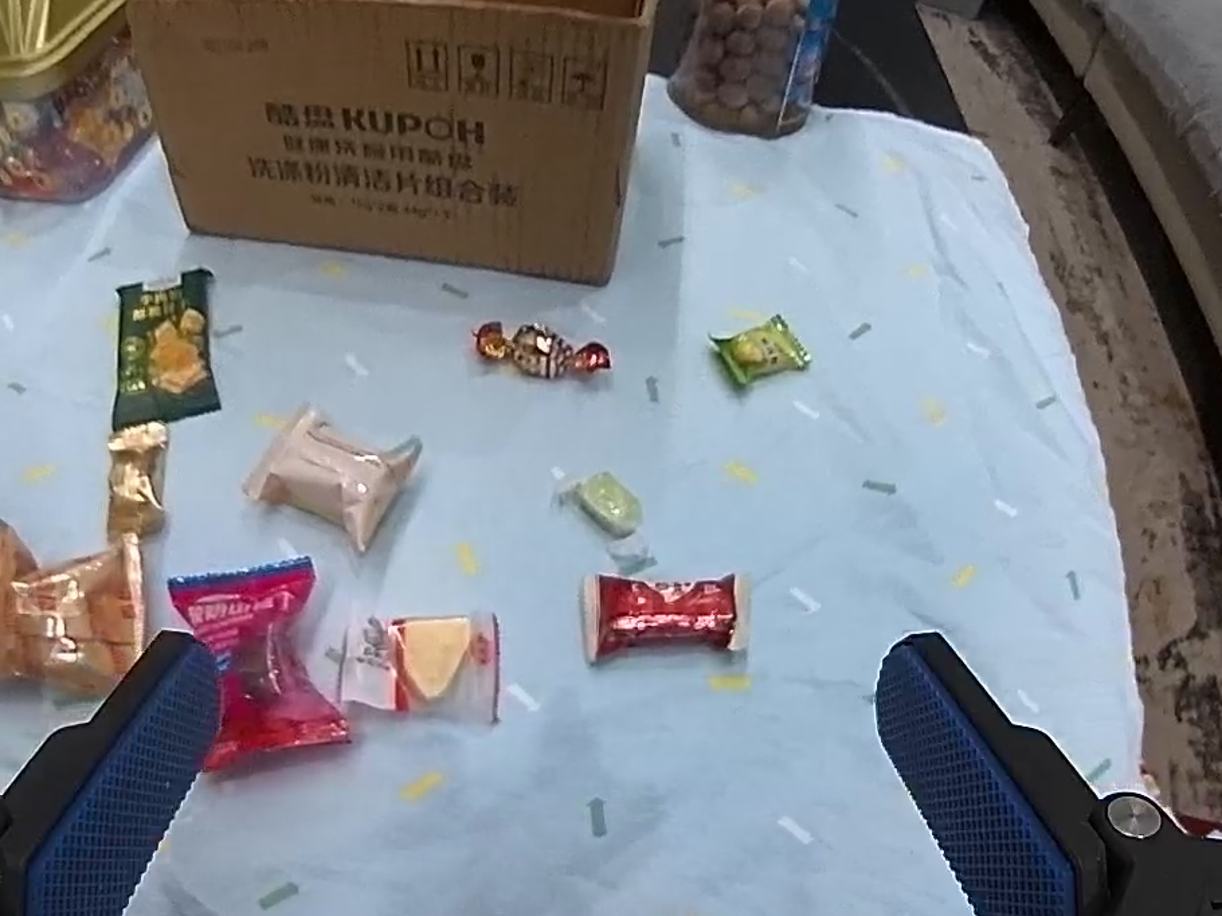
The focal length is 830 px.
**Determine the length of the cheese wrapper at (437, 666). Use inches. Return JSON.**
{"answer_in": 2.2}

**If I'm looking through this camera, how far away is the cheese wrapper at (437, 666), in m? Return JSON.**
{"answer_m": 0.285}

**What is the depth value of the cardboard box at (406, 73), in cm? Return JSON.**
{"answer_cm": 31.9}

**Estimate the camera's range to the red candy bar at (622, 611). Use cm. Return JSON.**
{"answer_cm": 29.4}

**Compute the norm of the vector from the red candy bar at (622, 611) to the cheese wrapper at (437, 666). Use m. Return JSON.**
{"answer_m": 0.070}

